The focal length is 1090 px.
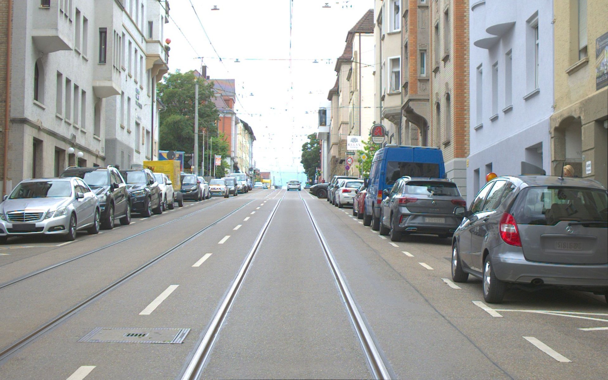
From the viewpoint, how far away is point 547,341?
34.4 feet

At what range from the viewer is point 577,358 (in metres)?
9.46

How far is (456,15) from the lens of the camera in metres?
41.7

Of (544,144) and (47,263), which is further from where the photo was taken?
(544,144)

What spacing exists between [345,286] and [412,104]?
43.0 m

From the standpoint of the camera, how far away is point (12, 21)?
37293mm

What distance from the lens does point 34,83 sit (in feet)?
122

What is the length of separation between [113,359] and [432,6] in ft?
129

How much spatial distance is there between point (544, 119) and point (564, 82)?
7.00 ft

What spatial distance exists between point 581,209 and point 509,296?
1464mm

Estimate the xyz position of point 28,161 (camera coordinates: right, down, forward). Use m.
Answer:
(-9.37, -0.86, 37.08)

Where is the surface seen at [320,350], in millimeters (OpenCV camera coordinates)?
(160, 1430, 9502)

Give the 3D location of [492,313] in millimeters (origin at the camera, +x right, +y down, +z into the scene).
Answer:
(2187, 1450, 12430)

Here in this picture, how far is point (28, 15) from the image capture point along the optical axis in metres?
37.3

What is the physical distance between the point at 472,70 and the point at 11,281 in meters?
26.6

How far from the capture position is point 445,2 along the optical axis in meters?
44.4

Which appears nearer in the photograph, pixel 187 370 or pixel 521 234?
pixel 187 370

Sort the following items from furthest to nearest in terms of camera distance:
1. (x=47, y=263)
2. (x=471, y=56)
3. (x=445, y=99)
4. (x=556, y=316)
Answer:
(x=445, y=99) > (x=471, y=56) > (x=47, y=263) > (x=556, y=316)

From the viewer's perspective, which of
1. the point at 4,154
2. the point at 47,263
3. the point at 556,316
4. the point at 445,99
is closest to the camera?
the point at 556,316

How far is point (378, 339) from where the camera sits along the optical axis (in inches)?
396

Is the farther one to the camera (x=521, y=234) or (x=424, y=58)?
(x=424, y=58)

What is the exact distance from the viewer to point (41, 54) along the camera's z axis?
38.0 meters

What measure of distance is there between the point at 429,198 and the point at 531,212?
12.3 metres
